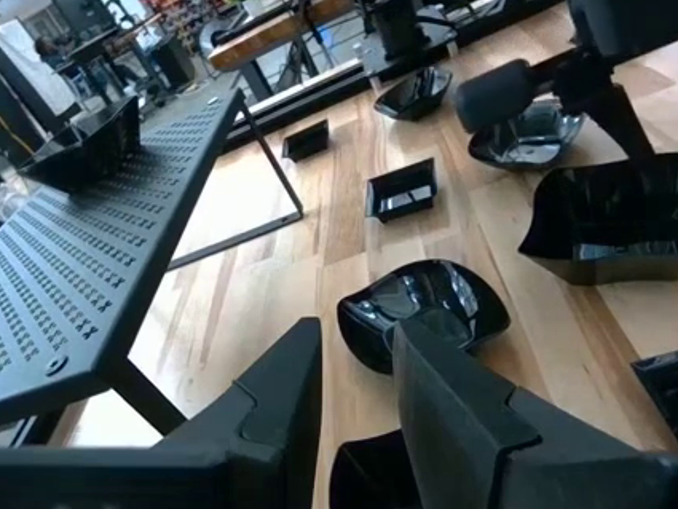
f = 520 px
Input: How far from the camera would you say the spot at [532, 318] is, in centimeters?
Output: 29.7 centimeters
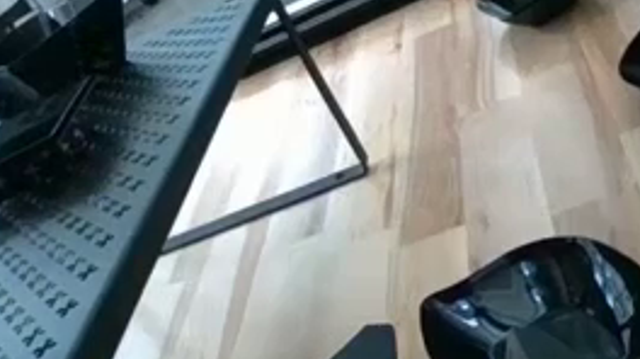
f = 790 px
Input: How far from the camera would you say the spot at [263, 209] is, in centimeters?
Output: 54.6 centimeters
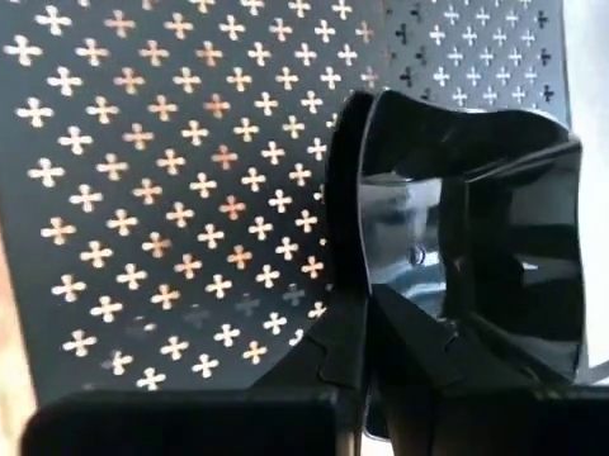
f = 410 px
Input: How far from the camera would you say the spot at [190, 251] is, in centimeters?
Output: 12.8 centimeters
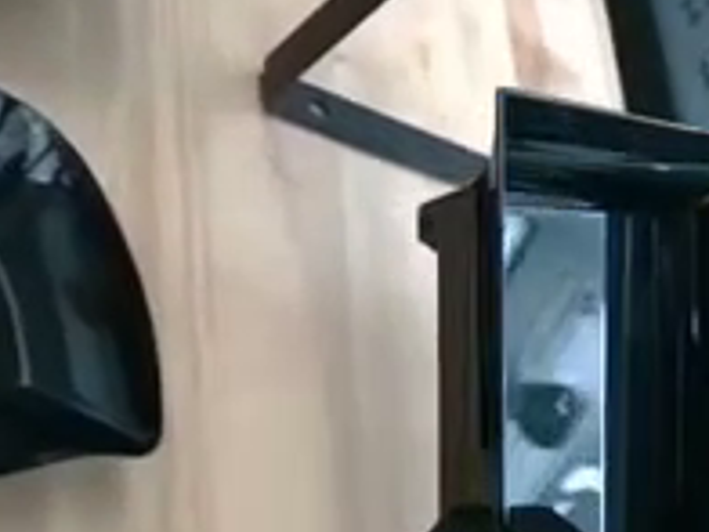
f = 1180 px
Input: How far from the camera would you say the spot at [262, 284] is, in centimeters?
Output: 32.0 centimeters
